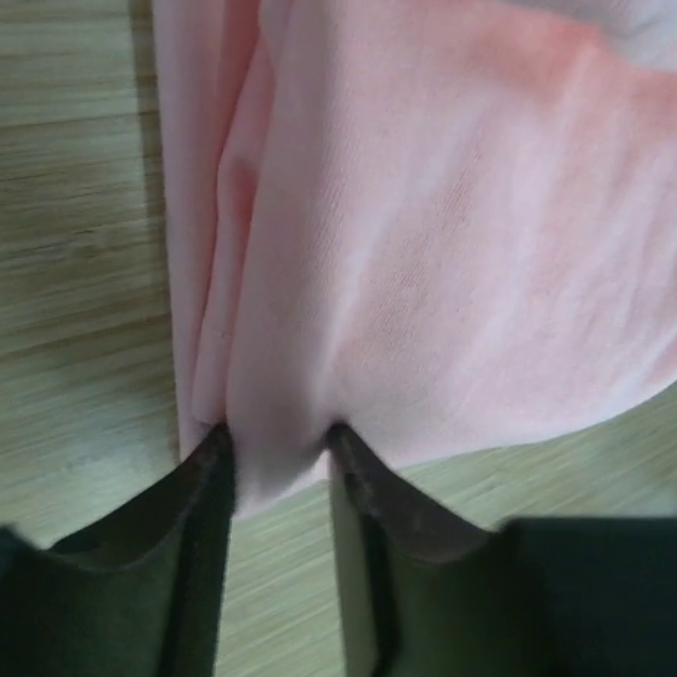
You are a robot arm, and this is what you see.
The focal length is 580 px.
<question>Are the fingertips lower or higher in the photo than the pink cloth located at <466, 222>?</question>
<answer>lower</answer>
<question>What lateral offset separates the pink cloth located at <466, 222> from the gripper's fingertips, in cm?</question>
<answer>right 4.3 centimeters</answer>
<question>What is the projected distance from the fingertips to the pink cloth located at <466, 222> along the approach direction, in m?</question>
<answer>approximately 0.028 meters</answer>
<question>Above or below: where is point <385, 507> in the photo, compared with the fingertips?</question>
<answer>below</answer>
